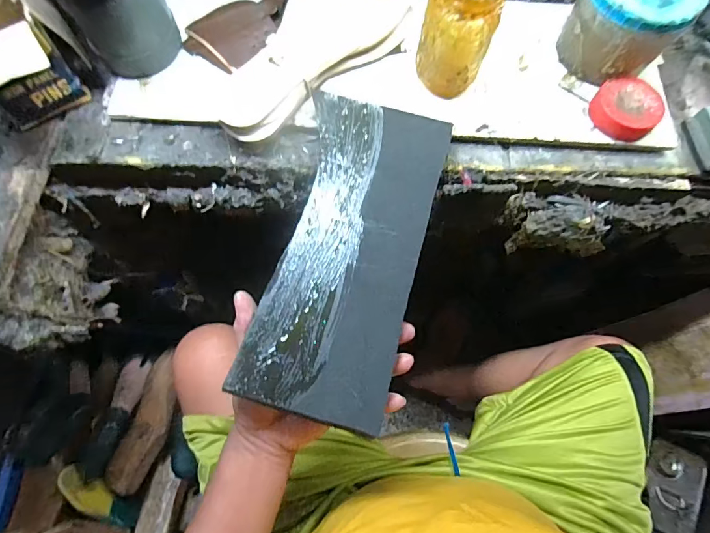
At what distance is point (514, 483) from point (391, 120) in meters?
0.422

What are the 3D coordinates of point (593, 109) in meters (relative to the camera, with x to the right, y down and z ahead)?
(0.254, -0.167, 0.445)

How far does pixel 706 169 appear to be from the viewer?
17.28 inches

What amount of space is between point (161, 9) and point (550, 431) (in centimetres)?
67.8

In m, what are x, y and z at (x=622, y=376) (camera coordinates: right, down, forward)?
(0.356, 0.146, 0.558)

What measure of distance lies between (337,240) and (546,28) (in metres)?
0.369

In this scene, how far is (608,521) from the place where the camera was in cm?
46.6

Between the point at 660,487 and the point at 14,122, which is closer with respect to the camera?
the point at 14,122

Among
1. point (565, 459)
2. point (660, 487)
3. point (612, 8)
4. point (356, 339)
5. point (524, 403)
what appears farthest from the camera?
point (660, 487)

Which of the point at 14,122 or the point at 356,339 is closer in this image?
the point at 356,339

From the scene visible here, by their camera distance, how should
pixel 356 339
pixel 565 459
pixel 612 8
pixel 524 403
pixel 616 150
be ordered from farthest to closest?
pixel 524 403, pixel 565 459, pixel 616 150, pixel 612 8, pixel 356 339

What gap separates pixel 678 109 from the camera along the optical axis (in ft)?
1.534

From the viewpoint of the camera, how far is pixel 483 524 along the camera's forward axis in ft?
1.115

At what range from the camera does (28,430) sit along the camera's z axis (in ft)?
2.367

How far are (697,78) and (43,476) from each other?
1.174 metres

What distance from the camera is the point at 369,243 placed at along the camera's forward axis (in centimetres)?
37.8

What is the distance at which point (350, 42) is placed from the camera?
432 mm

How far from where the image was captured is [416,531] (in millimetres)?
337

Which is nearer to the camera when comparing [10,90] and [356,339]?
[356,339]

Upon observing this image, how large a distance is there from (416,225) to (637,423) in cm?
41.2

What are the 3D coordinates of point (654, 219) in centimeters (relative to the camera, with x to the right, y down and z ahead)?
(33.7, -5.3, 47.1)

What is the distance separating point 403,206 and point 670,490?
0.800 m

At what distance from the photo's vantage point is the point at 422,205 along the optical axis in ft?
1.289
